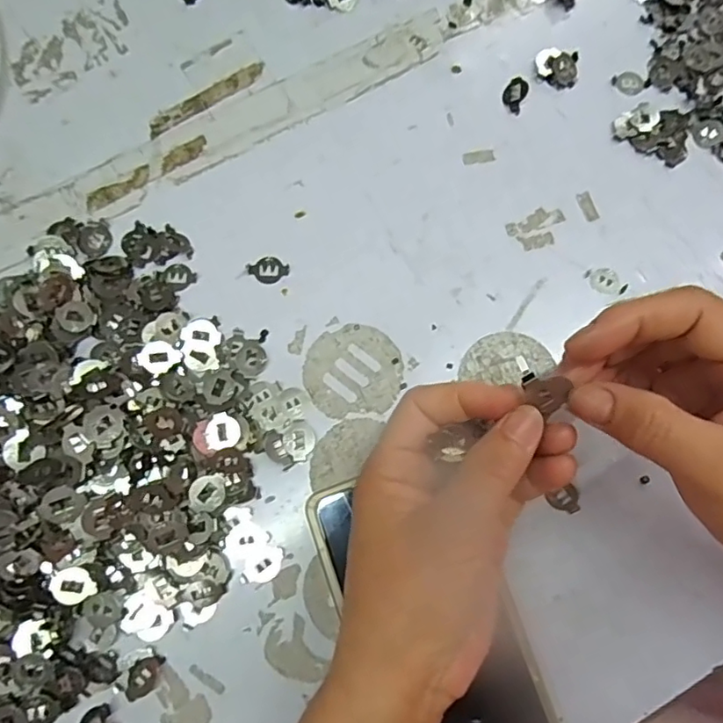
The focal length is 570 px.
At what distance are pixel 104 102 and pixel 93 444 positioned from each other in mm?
216

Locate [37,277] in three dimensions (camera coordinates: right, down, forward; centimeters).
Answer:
(-17.6, -4.5, 32.0)

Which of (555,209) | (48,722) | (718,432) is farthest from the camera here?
(555,209)

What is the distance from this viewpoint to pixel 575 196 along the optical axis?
1.111 feet

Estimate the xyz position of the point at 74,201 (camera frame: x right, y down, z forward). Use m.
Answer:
(-0.165, -0.092, 0.341)

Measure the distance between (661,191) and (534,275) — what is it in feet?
0.311

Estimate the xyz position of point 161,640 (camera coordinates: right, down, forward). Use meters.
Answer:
(-0.098, 0.138, 0.281)

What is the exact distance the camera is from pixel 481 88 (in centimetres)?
35.6

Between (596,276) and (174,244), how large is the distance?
0.796 feet

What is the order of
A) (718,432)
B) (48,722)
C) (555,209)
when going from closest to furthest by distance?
(718,432) < (48,722) < (555,209)

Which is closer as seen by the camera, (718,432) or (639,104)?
(718,432)

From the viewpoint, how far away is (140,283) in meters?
0.325

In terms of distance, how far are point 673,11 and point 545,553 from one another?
13.62 inches

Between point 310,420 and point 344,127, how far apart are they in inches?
7.05

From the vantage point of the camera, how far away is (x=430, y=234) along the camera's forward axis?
33.5 cm

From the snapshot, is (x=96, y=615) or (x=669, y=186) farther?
(x=669, y=186)

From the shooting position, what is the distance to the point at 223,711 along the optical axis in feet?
0.904

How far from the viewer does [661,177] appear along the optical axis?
34.1 cm

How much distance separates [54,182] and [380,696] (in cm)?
32.5

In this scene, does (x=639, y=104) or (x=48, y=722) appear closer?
(x=48, y=722)

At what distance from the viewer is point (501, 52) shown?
1.185ft

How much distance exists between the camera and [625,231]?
334mm

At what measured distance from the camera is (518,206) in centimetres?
33.8
